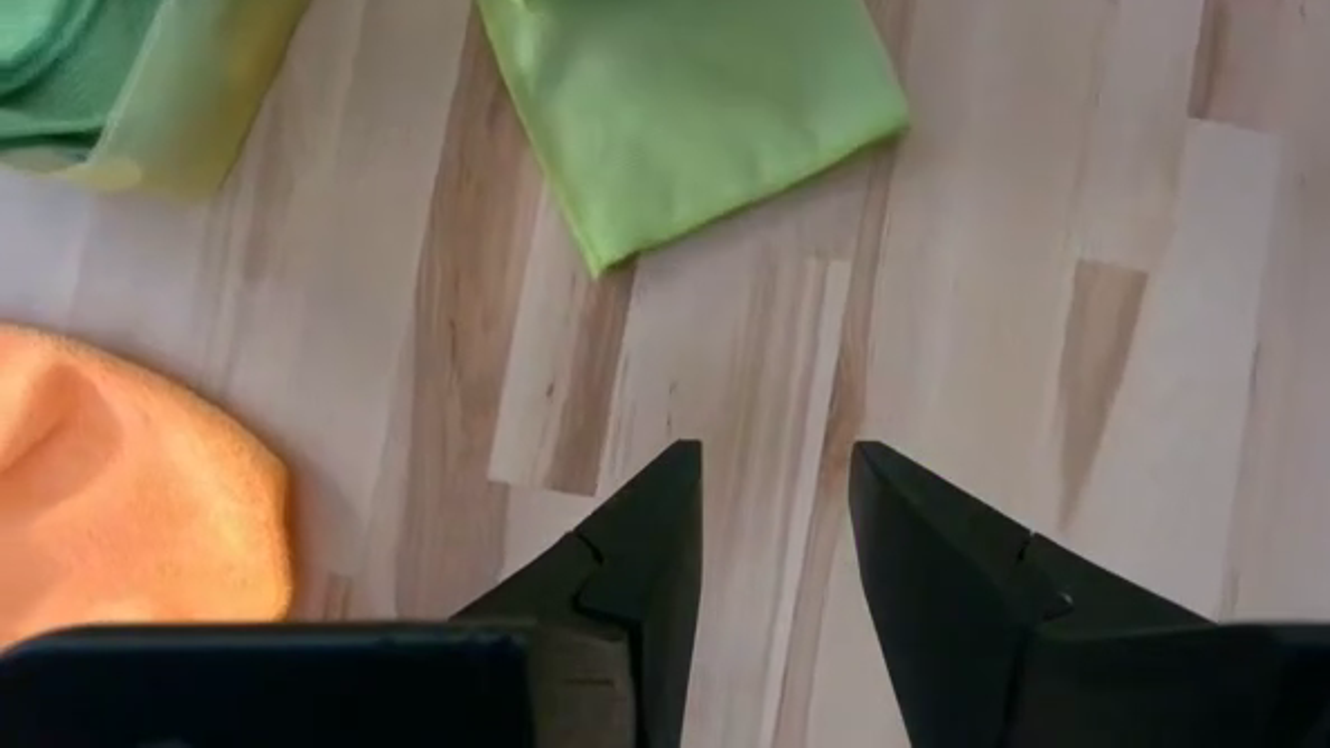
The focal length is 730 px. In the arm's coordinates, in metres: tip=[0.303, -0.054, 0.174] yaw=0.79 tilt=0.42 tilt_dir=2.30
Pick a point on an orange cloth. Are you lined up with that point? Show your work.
Orange cloth: at (142, 487)
Going straight down, the gripper lands at: (734, 431)
Gap right in the picture ≈ -0.236 m
Gap up in the picture ≈ -0.022 m
Picture right, in the arm's axes = (cos(yaw), sin(yaw)) = (cos(0.79), sin(0.79)) = (0.704, 0.710)
Picture up, in the arm's axes = (-sin(yaw), cos(yaw)) = (-0.710, 0.704)
Move = gap right × picture right + gap up × picture up = -0.236 × (0.704, 0.710) + (-0.022) × (-0.710, 0.704) = (-0.151, -0.183) m
Target = tip + move = (0.303, -0.054) + (-0.151, -0.183) = (0.152, -0.237) m
Length of the move = √((-0.151)² + (-0.183)²) = 0.237 m
Lined up (within 0.02 m)? 0.237 ≥ 0.02, so no
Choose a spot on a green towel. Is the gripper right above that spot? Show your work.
Green towel: at (699, 75)
Going straight down, the gripper lands at: (734, 431)
Gap right in the picture ≈ -0.015 m
Gap up in the picture ≈ 0.149 m
Picture right, in the arm's axes = (cos(yaw), sin(yaw)) = (cos(0.79), sin(0.79)) = (0.704, 0.710)
Picture up, in the arm's axes = (-sin(yaw), cos(yaw)) = (-0.710, 0.704)
Move = gap right × picture right + gap up × picture up = -0.015 × (0.704, 0.710) + 0.149 × (-0.710, 0.704) = (-0.116, 0.094) m
Target = tip + move = (0.303, -0.054) + (-0.116, 0.094) = (0.187, 0.040) m
Length of the move = √((-0.116)² + 0.094²) = 0.149 m
Lined up (within 0.02 m)? 0.149 ≥ 0.02, so no
